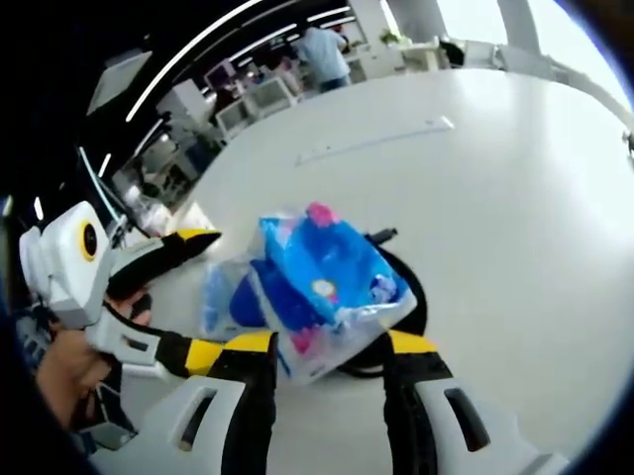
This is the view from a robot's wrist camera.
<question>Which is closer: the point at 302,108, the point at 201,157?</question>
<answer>The closer one is the point at 302,108.</answer>
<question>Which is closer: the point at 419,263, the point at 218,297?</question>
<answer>The closer one is the point at 419,263.</answer>
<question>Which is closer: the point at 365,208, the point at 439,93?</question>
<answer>The closer one is the point at 365,208.</answer>
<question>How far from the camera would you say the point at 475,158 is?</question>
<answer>Close to 21.9 centimetres.</answer>
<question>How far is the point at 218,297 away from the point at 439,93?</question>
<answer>About 65.4 centimetres, straight-line.</answer>
